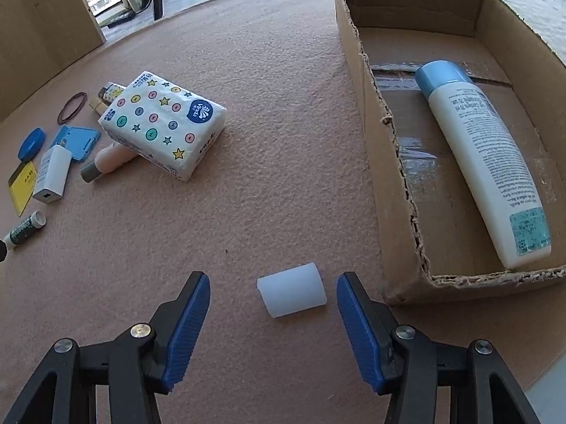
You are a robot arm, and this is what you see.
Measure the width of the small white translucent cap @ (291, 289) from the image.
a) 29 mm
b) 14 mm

a)

